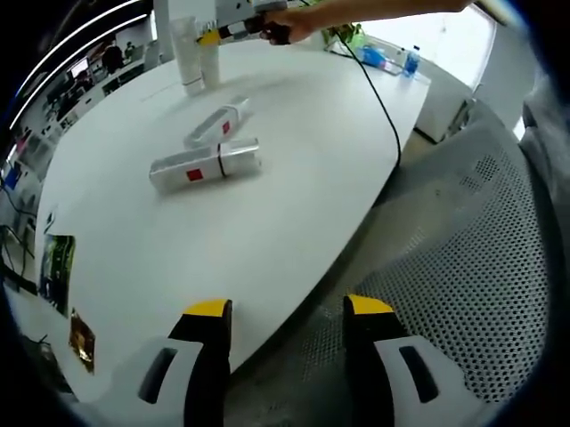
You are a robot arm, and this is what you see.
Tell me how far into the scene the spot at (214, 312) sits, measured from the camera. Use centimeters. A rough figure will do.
9 centimeters

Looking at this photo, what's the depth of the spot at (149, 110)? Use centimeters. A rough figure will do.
28 centimeters

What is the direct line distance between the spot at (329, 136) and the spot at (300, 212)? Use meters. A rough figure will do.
0.13 meters

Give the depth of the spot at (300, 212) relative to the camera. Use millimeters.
174 millimeters

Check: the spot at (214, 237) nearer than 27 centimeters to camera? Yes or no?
yes

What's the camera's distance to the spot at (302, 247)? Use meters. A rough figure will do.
0.16 meters

